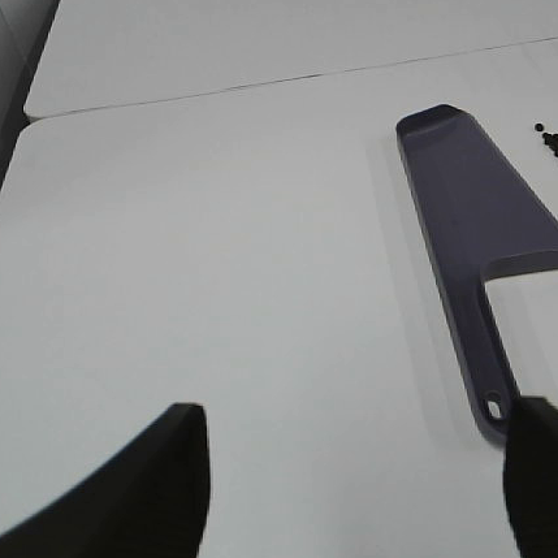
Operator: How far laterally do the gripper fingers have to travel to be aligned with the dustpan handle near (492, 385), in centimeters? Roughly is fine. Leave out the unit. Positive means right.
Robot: +9
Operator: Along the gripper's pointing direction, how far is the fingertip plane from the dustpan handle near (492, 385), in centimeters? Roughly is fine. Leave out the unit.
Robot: 24
